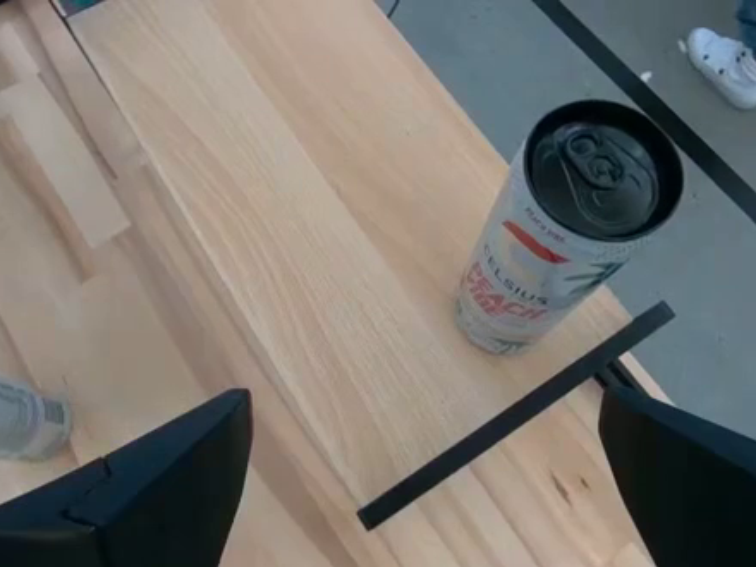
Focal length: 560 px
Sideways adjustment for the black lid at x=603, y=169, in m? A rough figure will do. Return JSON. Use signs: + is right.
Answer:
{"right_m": 0.07}
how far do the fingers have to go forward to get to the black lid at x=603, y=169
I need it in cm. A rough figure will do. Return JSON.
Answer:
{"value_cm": 10}
